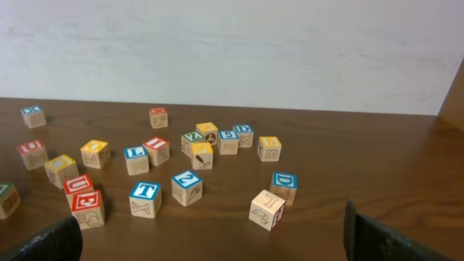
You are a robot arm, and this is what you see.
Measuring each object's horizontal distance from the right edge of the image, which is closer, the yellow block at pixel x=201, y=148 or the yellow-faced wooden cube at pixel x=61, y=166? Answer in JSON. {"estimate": "the yellow block"}
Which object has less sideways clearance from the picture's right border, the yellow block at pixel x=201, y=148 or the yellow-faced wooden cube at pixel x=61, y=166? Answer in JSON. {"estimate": "the yellow block"}
